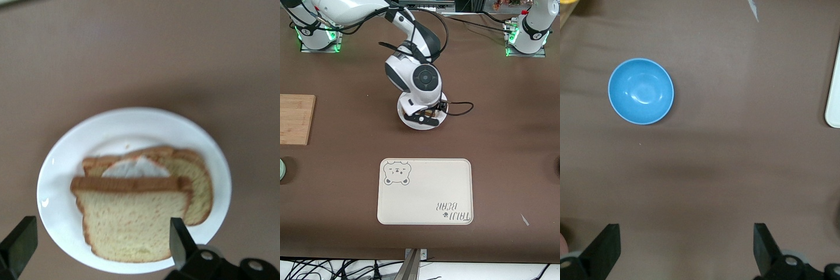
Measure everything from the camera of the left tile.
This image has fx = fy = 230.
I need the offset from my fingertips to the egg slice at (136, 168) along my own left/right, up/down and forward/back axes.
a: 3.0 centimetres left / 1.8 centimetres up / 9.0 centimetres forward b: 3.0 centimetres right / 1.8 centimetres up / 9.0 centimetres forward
b
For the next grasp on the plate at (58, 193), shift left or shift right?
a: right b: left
b
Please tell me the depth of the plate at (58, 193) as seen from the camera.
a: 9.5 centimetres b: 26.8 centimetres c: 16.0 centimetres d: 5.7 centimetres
b
